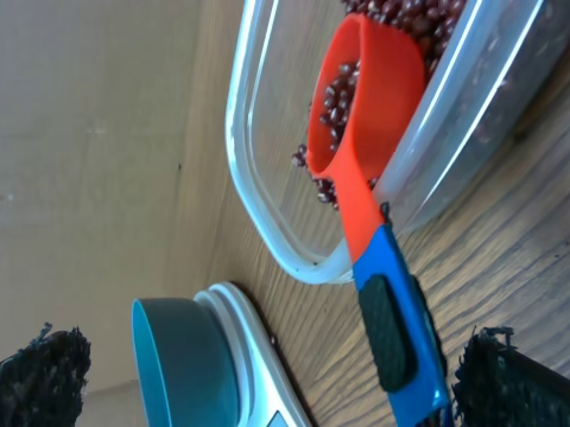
### what depth is the surface at (501,45) at
(a) 0.086 m
(b) 0.059 m
(c) 0.125 m
(a)

### The surface at (485,308) from the surface at (501,45), distance?
(a) 0.043 m
(b) 0.061 m
(c) 0.087 m
(d) 0.124 m
(d)

### Give the depth of the surface at (485,308) relative to the camera.
(a) 0.171 m
(b) 0.632 m
(c) 0.089 m
(d) 0.329 m
(a)

### Say whether the surface at (103,297) is located less than 0.3 m from the camera that shot this.
(a) No
(b) Yes
(a)

